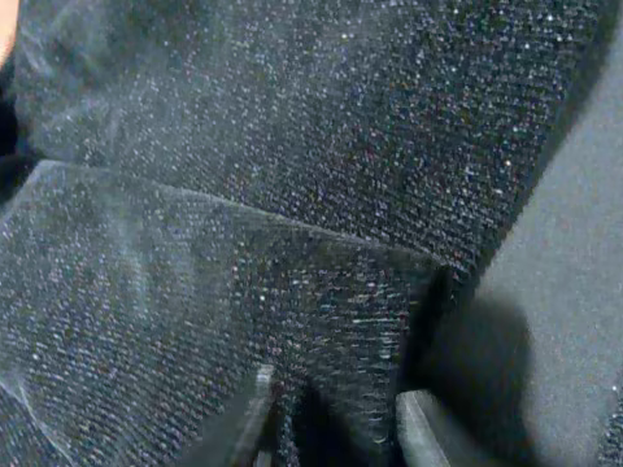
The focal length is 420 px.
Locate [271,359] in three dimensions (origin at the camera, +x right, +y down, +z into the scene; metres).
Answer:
(-0.010, 0.034, 0.114)

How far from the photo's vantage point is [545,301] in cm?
8.8

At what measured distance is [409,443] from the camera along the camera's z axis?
3.00 inches

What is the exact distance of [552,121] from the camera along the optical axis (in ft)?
0.32

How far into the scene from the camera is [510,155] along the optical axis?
104 mm

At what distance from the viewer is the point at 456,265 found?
104 mm

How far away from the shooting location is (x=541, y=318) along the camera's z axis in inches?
3.44

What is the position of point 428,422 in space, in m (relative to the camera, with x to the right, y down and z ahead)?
(0.019, 0.030, 0.066)

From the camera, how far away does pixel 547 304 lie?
3.45 inches

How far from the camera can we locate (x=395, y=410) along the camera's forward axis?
92 millimetres

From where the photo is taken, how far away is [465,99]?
0.387 ft

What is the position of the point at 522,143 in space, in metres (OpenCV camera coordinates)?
(0.053, -0.023, 0.102)
